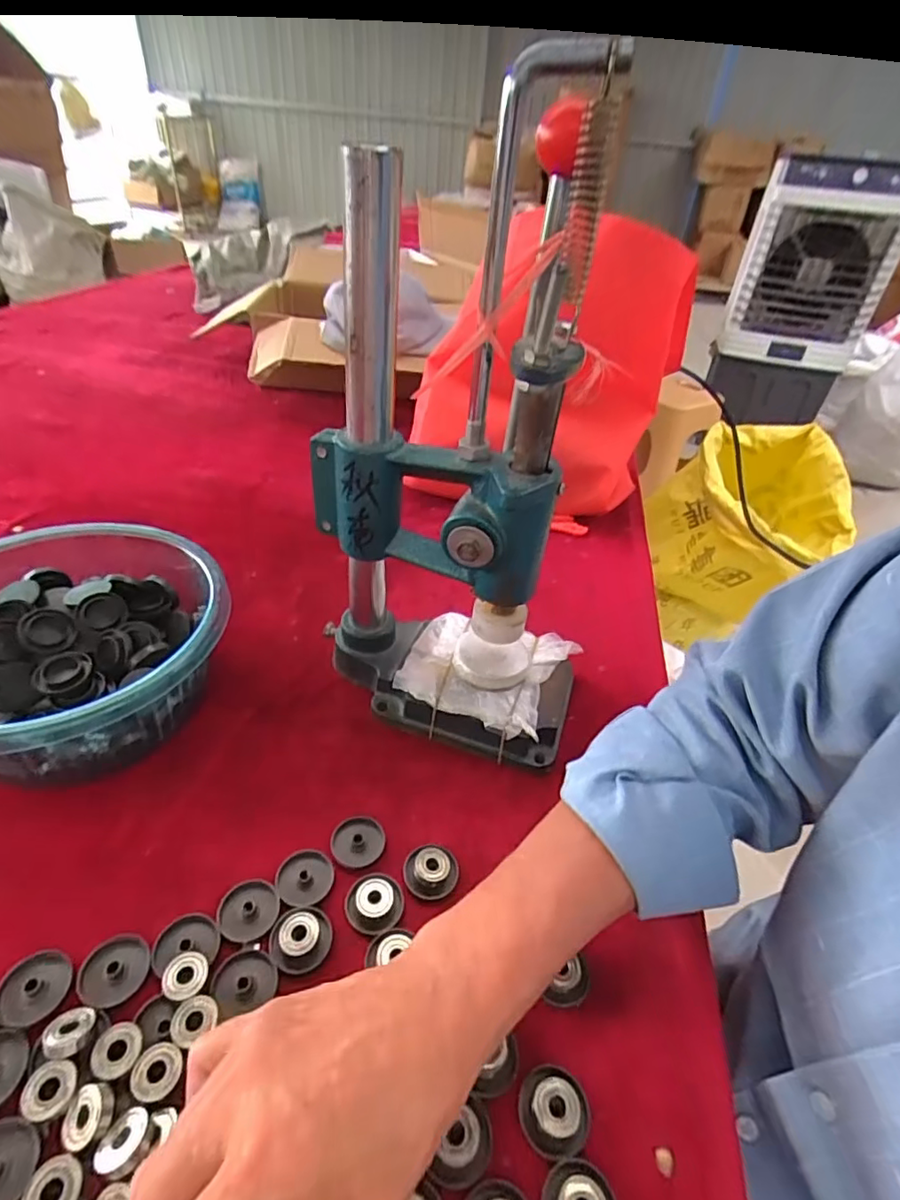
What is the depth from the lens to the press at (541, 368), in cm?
36.4
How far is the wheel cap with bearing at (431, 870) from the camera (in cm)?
35.0
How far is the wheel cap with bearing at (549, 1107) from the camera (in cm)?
26.8
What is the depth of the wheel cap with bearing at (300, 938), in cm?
31.3
